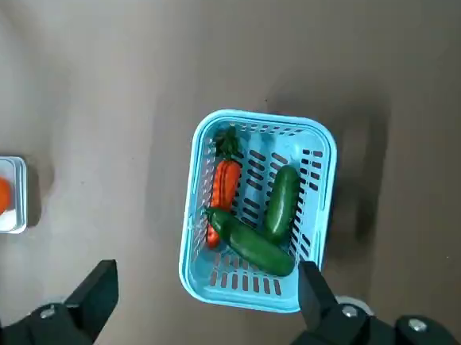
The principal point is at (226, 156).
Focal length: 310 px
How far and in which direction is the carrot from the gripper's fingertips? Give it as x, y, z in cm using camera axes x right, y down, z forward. (0.5, -0.2, 38.5)
